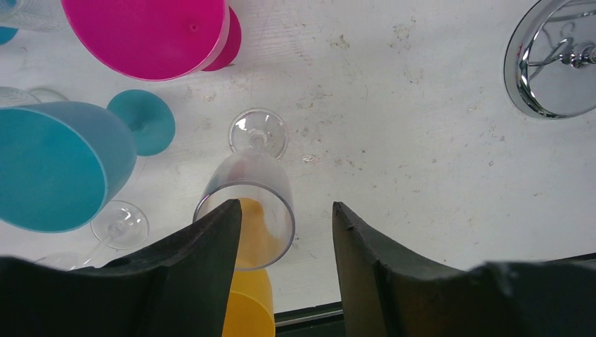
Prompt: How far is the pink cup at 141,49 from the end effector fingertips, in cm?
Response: 12.1 cm.

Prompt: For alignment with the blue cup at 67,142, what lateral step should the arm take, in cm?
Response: 15.6 cm left.

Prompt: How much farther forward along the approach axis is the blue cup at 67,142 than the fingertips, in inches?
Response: 2.6 in.

